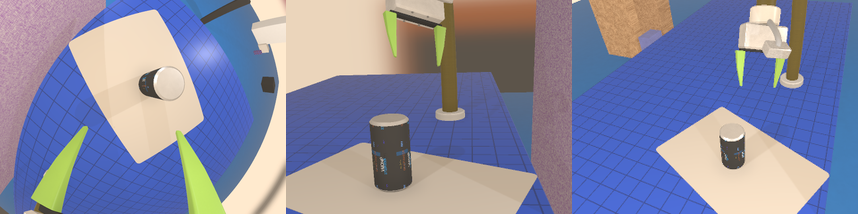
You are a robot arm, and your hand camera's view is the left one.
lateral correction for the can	Right.
